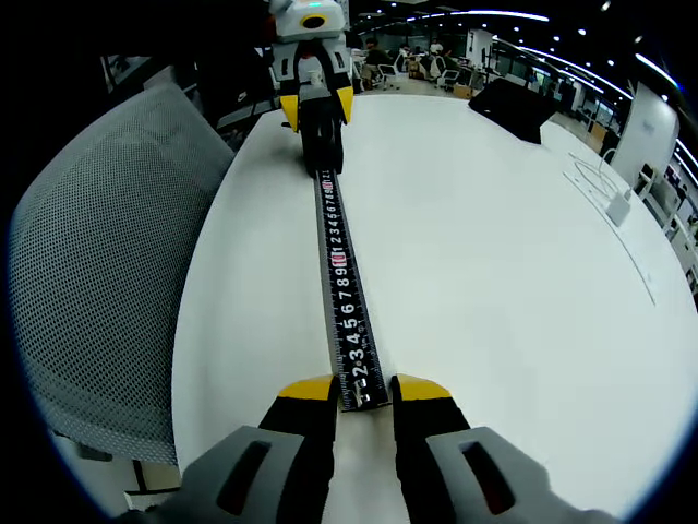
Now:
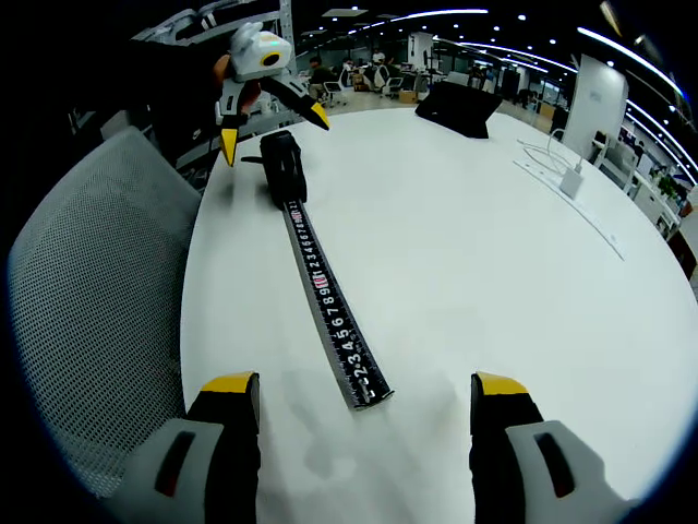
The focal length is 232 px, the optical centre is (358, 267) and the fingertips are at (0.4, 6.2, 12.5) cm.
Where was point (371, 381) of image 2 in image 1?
[369, 383]
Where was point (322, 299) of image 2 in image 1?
[336, 280]
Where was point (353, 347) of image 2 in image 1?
[359, 341]
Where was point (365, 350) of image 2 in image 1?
[371, 348]
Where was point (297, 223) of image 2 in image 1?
[326, 193]
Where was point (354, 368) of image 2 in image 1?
[354, 365]
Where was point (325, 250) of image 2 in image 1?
[351, 226]
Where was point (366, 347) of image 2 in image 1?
[373, 344]
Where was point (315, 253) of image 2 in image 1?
[339, 228]
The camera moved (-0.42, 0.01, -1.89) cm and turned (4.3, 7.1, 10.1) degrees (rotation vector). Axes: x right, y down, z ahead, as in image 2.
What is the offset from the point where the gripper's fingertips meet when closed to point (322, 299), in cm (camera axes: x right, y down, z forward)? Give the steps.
Match in image 1: (336, 280)
Lens distortion: small
Without the rotation = (336, 280) rotated by (-4.3, -7.1, -10.1) degrees = (311, 304)
Disparity in x = 311 - 322 = -11 px
Pixels from centre = 311 - 358 = -47 px
Depth = (focal length × move right - pixels from centre × move ahead) / disparity = (232 × (-0.42) - (-47) × (-1.89)) / (-11) = (-97.44 - 88.83) / (-11) = -186.27 / (-11) = 16.9 cm
Right of the camera = (x - centre x) × depth / focal length = (322 - 358) × 16.9 / 232 = -2.6 cm
Down from the camera = (y - centre y) × depth / focal length = (299 - 267) × 16.9 / 232 = 2.3 cm
Offset = (right, down, depth) - fingertips = (-2.6, 2.3, 16.9) - (0.4, 6.2, 12.5) = (-3.0, -3.9, 4.4) cm
Is that point where the fingertips would close? no
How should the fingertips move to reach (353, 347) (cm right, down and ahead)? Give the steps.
Match in image 1: (359, 341)
Lens distortion: too large to triangulate
Estimated depth ≈ 14.5 cm
Right of the camera ≈ -0.3 cm
Down from the camera ≈ 5.2 cm
Offset = (right, down, depth) - fingertips = (-0.3, 5.2, 14.5) - (0.4, 6.2, 12.5) = (-0.7, -1.0, 2.0) cm
Is that point where the fingertips would close? no
